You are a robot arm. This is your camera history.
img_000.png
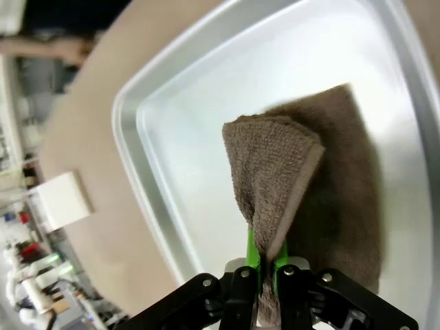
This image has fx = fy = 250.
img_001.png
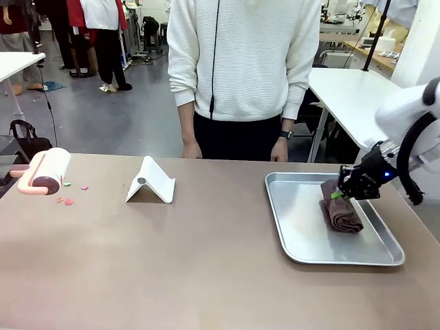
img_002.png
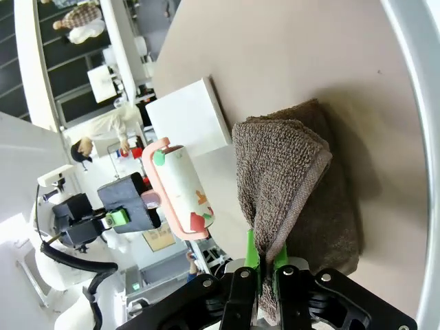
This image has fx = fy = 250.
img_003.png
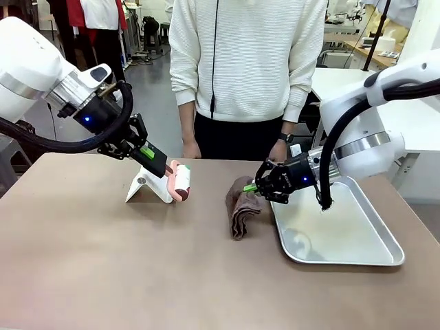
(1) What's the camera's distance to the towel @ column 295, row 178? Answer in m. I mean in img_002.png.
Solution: 0.11 m
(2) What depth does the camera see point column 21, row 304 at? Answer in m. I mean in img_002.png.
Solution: 1.60 m
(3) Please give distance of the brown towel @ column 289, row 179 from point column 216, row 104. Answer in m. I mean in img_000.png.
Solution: 0.12 m
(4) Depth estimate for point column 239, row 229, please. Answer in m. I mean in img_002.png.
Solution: 0.51 m
